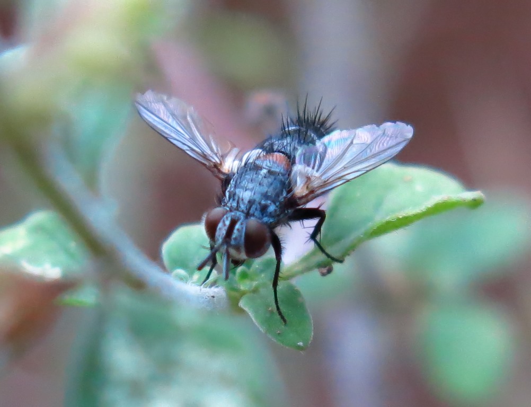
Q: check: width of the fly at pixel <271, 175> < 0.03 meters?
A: yes
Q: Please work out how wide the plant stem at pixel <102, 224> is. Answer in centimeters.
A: 0.2 centimeters
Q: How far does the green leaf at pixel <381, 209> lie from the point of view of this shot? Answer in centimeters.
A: 4.6 centimeters
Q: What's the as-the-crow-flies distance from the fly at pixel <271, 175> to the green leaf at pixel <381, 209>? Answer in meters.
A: 0.007 meters
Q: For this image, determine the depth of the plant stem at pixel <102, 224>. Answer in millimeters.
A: 45 millimeters
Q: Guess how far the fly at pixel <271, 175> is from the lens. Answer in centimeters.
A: 5.0 centimeters
